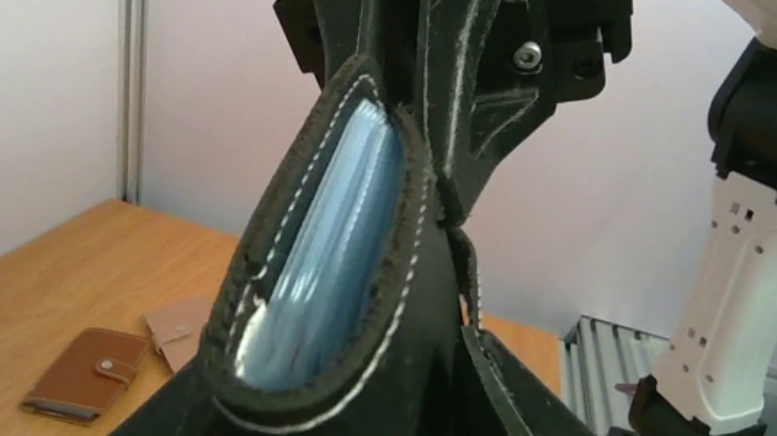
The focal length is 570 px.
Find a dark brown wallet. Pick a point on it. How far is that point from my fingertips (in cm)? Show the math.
Where the fingertips would meet: pixel (355, 360), depth ≈ 9.5 cm
Dark brown wallet: pixel (96, 366), depth ≈ 54.8 cm
Ahead = object depth - fingertip depth = 54.8 - 9.5 = 45.3 cm
Right of the fingertips ≈ -24.8 cm
Down from the fingertips ≈ 16.8 cm
Straight-line distance = √(ahead² + right² + down²) = √(45.3² + (-24.8)² + 16.8²) = 54.3 cm
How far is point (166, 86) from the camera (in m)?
0.871
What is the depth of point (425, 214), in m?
0.084
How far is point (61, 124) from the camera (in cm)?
77.4
